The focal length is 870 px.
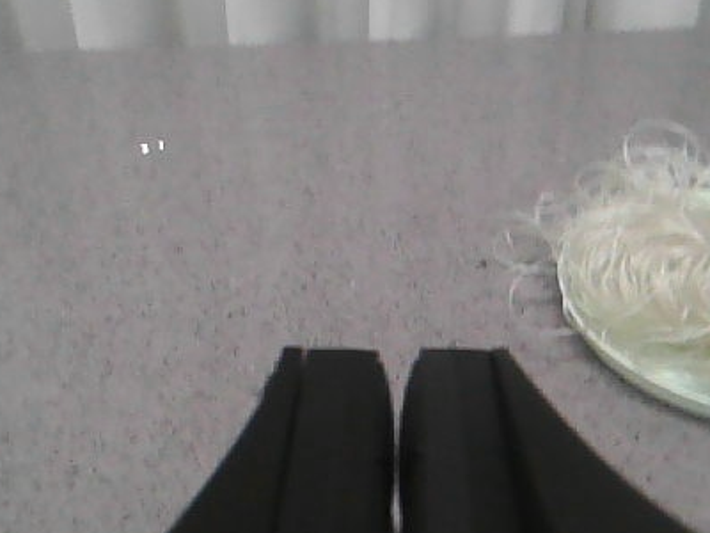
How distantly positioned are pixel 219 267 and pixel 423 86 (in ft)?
0.892

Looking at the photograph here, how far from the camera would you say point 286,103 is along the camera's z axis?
689 mm

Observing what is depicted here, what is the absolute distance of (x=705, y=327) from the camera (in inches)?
15.62

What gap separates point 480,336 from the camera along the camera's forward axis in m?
0.463

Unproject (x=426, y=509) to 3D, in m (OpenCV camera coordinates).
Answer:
(0.007, 0.024, 0.087)

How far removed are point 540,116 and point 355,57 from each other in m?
0.188

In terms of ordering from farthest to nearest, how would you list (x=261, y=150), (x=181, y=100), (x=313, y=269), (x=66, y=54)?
(x=66, y=54)
(x=181, y=100)
(x=261, y=150)
(x=313, y=269)

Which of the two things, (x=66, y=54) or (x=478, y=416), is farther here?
(x=66, y=54)

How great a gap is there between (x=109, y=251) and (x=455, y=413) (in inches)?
18.43

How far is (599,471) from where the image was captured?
0.281 feet

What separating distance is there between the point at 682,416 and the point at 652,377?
0.026 m

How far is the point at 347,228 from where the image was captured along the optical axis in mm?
548

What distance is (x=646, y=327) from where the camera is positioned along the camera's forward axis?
1.359 feet

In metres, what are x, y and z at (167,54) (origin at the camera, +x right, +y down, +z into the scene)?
(-0.166, -0.189, 0.775)

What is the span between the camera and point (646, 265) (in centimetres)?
42.1

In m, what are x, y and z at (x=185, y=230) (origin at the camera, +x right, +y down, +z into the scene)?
(-0.106, -0.023, 0.555)

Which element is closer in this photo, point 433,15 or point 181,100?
point 181,100

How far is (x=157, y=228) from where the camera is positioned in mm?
558

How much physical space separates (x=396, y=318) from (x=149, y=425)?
0.138 m

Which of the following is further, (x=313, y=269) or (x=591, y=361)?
(x=313, y=269)

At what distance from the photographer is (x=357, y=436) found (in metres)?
0.097

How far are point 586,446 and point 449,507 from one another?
16 mm

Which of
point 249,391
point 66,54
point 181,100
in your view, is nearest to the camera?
point 249,391
